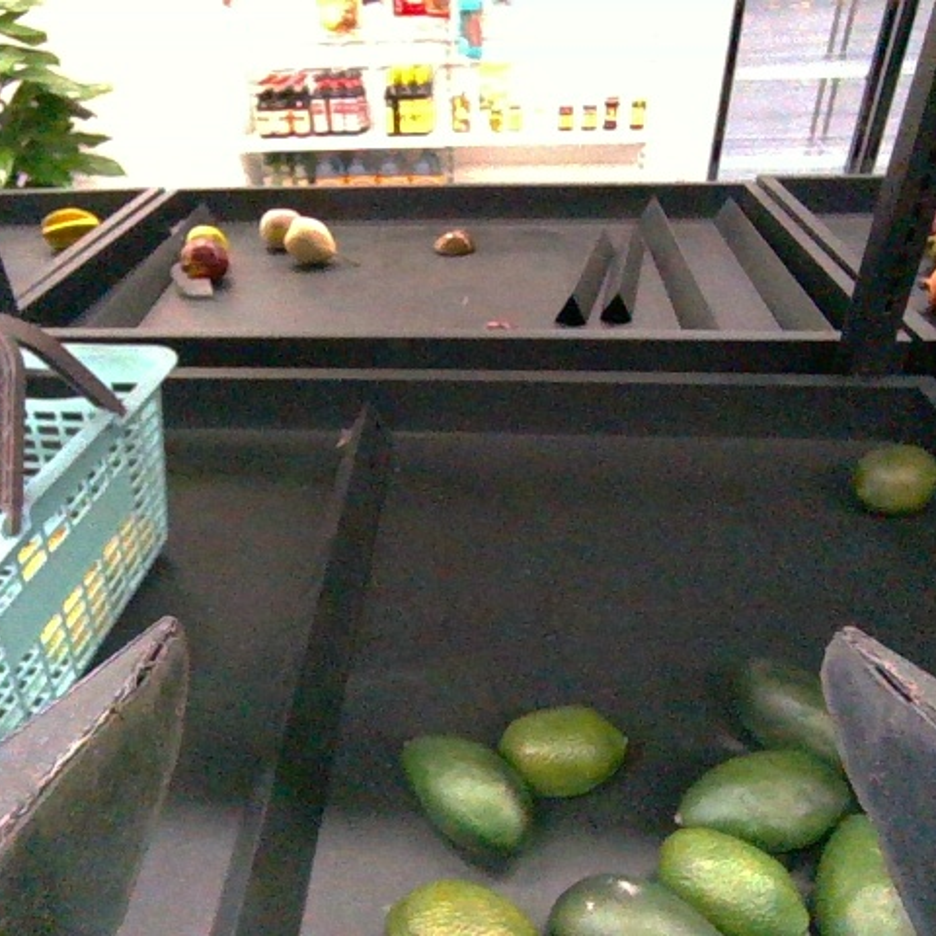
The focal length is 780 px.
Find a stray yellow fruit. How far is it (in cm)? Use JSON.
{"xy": [309, 242], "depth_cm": 136.4}
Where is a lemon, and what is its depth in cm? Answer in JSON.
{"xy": [564, 749], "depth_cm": 51.2}
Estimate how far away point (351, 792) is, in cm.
53.0
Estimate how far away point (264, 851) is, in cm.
44.4
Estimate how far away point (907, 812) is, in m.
0.084
